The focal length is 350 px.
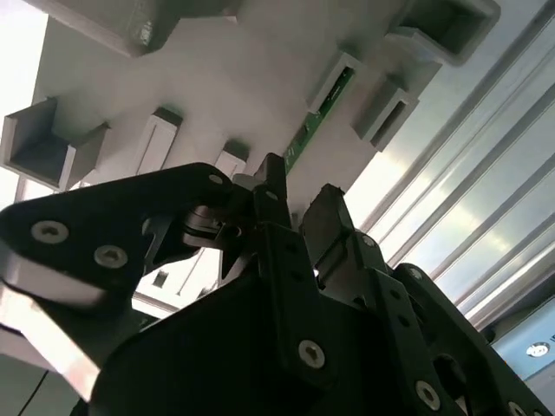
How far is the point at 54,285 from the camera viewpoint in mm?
65

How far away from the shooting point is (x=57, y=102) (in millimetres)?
211

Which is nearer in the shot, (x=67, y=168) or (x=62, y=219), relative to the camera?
(x=62, y=219)

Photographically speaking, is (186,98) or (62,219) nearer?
(62,219)

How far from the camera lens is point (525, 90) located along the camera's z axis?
0.695 feet

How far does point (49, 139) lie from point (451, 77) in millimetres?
255

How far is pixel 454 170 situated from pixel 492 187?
34 mm

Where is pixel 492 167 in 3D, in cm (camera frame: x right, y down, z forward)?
(15.1, -2.6, 23.8)

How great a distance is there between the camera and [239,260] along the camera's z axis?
0.11 m

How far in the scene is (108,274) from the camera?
2.66 inches

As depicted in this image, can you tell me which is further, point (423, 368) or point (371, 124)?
point (371, 124)

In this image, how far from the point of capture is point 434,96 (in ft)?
0.70

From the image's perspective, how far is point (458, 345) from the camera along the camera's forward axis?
0.10 metres

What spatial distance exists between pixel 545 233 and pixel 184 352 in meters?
0.30

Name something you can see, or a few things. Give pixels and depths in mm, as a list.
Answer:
- ram (318, 113): 197 mm

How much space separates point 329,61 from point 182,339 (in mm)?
178

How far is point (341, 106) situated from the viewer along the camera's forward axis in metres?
0.21

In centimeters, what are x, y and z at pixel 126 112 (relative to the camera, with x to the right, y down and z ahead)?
(-9.3, -5.8, 21.3)
